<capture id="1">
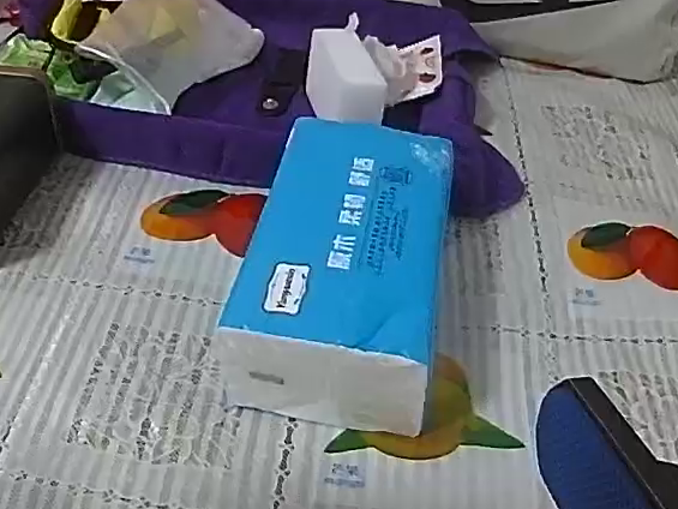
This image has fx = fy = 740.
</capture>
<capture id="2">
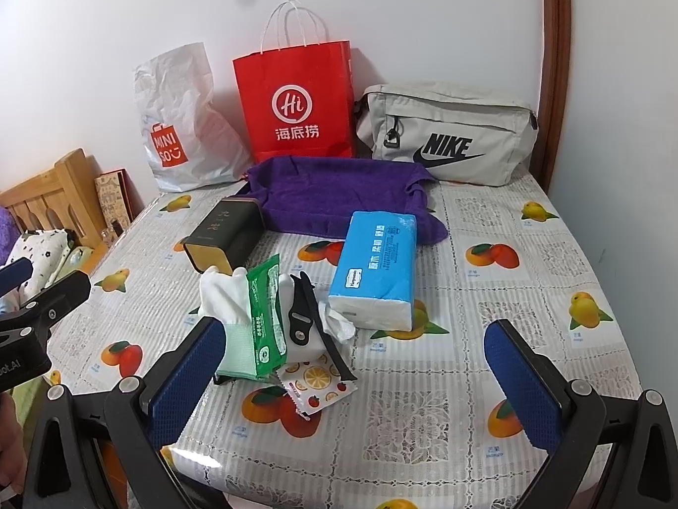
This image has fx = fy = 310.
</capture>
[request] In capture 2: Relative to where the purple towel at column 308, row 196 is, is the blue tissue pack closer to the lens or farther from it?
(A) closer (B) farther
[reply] A
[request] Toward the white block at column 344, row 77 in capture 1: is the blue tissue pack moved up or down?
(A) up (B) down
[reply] A
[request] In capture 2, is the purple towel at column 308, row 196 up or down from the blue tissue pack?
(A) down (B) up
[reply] B
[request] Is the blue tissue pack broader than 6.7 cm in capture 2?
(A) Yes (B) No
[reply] A
